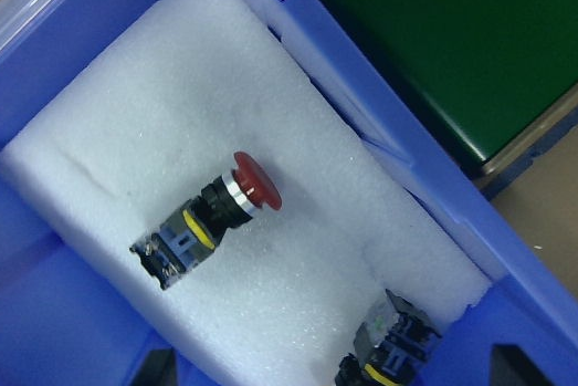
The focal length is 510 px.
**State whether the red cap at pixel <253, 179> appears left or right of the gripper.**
Left

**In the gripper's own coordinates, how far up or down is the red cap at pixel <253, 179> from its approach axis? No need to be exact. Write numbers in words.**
Up forty-four millimetres

